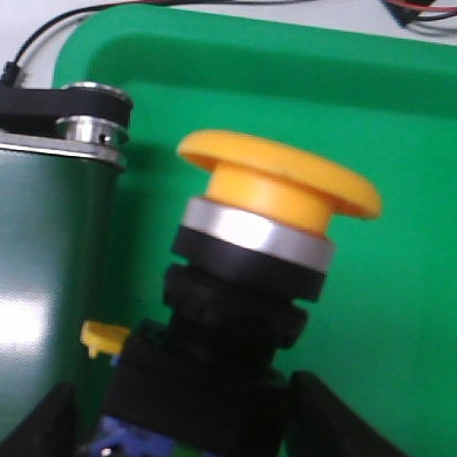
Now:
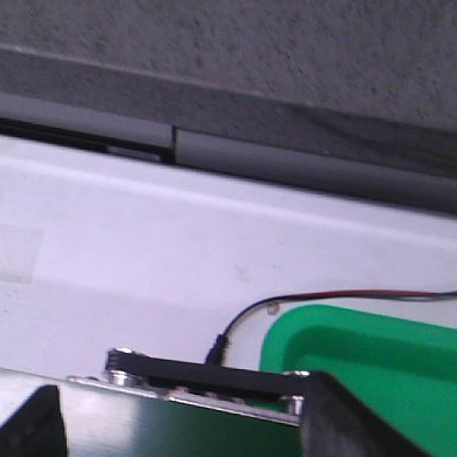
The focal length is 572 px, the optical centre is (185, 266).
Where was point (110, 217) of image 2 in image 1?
out of view
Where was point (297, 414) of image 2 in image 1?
[78, 140]
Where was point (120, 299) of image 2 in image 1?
out of view
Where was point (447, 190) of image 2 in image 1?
out of view
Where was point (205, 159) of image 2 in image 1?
out of view
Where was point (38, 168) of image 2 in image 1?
out of view
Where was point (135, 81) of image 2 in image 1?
out of view
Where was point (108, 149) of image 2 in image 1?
out of view
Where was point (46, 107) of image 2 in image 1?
out of view
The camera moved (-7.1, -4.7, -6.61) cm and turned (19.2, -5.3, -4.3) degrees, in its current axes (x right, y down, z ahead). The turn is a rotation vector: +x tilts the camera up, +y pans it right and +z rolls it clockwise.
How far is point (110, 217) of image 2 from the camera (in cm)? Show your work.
Match in image 1: out of view, so can't triangulate
Depth by eye ≈ 38.8 cm
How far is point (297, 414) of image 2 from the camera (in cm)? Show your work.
Match in image 1: (78, 140)
Lens distortion: small
Without the rotation = (78, 140) rotated by (-19.2, 5.3, 4.3) degrees = (136, 329)
Parallax in x = 136 − 297 = -161 px
Pixels from centre = 136 − 185 = -49 px
Depth = (focal length × move right − pixels from centre × move ahead) ÷ parallax = (572 × (-7.1) − (-49) × (-6.61)) ÷ (-161) = (-4061.2 − 323.89) ÷ (-161) = -4385.09 ÷ (-161) = 27.2 cm
